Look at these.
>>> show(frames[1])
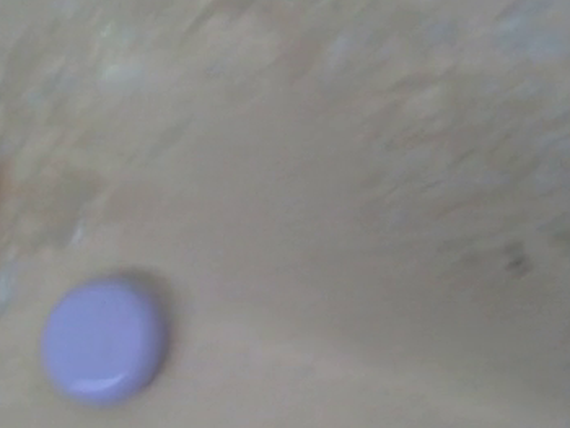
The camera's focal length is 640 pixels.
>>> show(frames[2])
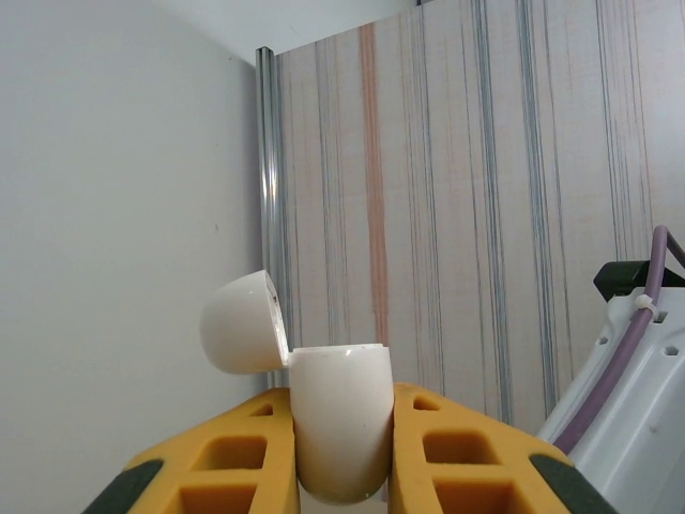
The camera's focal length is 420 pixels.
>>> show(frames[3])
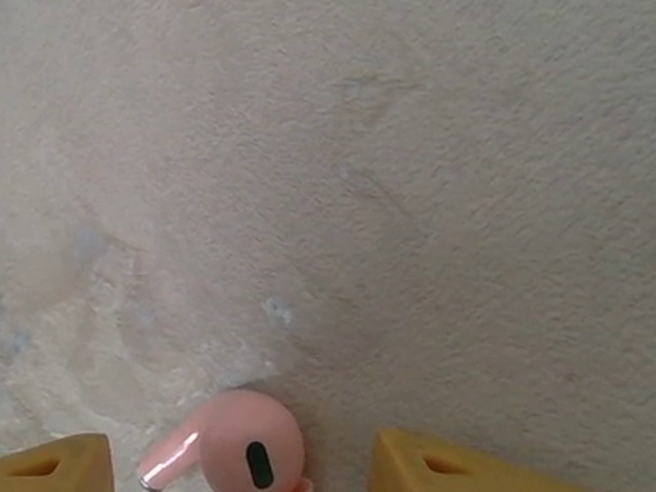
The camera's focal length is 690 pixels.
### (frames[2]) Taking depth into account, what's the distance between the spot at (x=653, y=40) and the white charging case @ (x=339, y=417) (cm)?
81.3

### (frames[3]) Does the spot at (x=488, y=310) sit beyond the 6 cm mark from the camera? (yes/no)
Yes.

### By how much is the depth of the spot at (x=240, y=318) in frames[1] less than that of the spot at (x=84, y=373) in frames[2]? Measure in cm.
38.1

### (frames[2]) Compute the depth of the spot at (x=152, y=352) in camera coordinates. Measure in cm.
74.0

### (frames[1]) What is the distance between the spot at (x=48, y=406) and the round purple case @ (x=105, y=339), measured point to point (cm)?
4.4

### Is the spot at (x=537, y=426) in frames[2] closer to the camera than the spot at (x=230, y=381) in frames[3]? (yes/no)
No.

